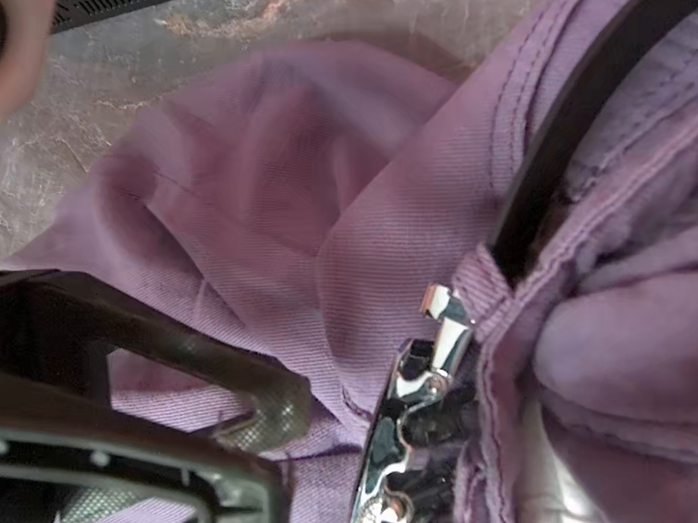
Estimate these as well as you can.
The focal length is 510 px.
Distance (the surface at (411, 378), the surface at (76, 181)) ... 32.1 centimetres
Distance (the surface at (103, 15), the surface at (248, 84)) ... 17.1 centimetres
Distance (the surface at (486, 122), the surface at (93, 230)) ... 21.5 centimetres
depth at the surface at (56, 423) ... 9.5 centimetres
